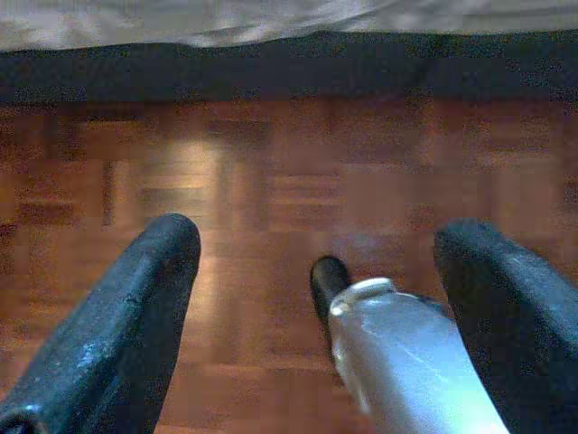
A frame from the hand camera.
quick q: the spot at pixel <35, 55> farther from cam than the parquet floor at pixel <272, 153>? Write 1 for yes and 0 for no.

0

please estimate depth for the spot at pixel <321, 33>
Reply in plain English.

The estimated depth of the spot at pixel <321, 33> from the camera is 43.9 centimetres.

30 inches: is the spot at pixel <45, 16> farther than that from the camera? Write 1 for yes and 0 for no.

0

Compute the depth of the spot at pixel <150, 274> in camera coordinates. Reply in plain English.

In camera coordinates, the spot at pixel <150, 274> has a depth of 7.0 centimetres.

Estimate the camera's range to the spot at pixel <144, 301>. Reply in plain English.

Looking through the camera, the spot at pixel <144, 301> is about 6.5 centimetres away.

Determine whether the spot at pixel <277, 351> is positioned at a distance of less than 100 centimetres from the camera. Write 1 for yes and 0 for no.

1

